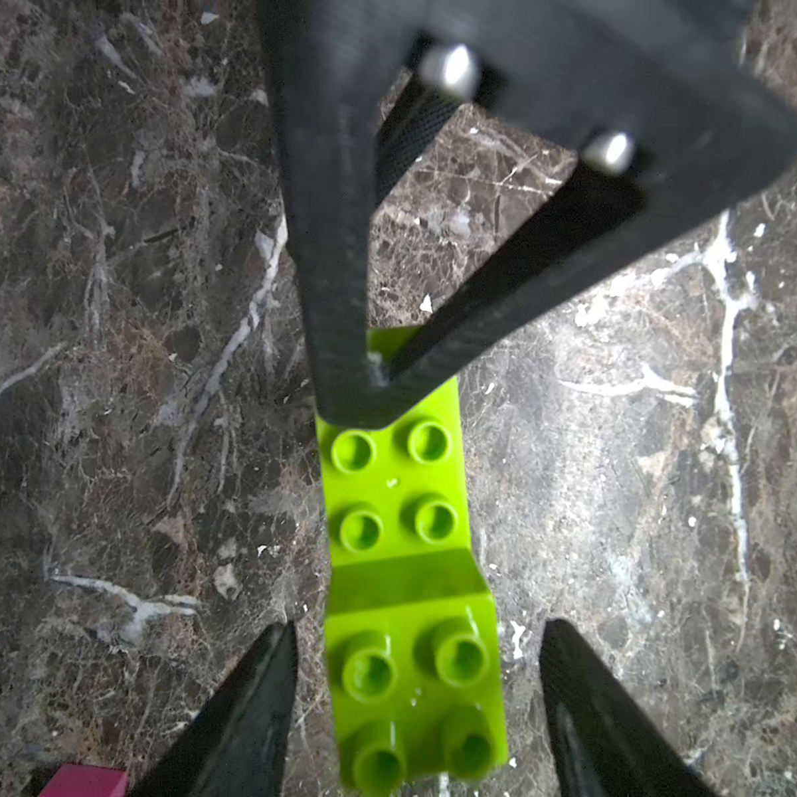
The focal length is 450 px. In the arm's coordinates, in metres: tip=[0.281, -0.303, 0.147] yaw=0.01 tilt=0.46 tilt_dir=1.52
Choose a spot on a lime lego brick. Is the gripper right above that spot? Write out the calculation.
Lime lego brick: pixel (411, 612)
Spot straight below the gripper: (412, 639)
Error right in the image ≈ -0.001 m
Error up in the image ≈ 0.011 m
Image right, in the arm's axes = (cos(yaw), sin(yaw)) = (cos(0.01), sin(0.01)) = (1.000, 0.010)
Image up, in the arm's axes = (-sin(yaw), cos(yaw)) = (-0.010, 1.000)
Move = error right * image right + error up * image up = -0.001 * (1.000, 0.010) + 0.011 * (-0.010, 1.000) = (-0.001, 0.011) m
Goal = tip + move = (0.281, -0.303) + (-0.001, 0.011) = (0.280, -0.292) m
Length of the move = sqrt((-0.001)^2 + 0.011^2) = 0.011 m
Lined up (within 0.02 m)? 0.011 < 0.02, so yes
